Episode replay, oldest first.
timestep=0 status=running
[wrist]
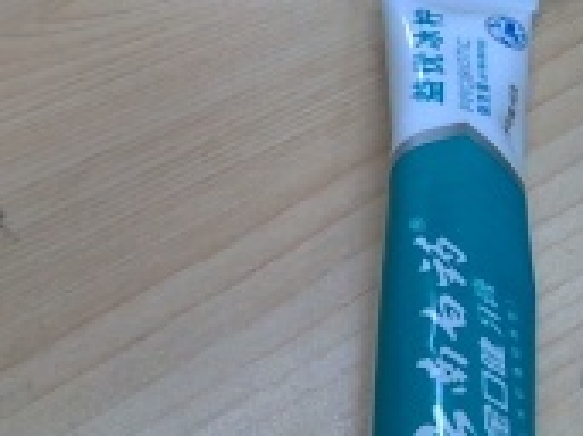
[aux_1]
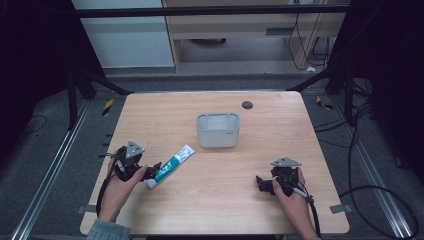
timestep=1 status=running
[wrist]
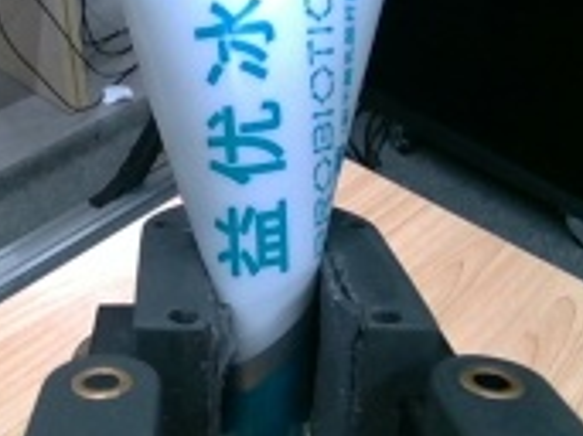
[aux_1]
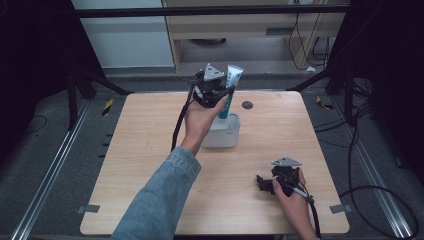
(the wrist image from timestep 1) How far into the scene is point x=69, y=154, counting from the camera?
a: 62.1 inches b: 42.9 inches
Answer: a
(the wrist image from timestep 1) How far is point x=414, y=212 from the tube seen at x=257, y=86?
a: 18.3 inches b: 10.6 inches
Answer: a
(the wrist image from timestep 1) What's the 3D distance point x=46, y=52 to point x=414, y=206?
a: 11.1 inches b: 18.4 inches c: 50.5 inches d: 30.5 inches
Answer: c
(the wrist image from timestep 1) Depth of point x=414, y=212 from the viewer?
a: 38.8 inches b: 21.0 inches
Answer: b
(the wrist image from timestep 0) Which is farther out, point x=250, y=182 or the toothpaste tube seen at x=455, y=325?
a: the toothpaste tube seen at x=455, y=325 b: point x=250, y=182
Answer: b
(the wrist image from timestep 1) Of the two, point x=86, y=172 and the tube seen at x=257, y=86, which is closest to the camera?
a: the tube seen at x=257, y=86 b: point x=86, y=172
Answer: a
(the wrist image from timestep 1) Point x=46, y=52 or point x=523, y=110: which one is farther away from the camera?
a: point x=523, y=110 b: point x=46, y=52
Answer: b
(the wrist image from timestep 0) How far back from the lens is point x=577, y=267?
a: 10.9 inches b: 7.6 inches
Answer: b
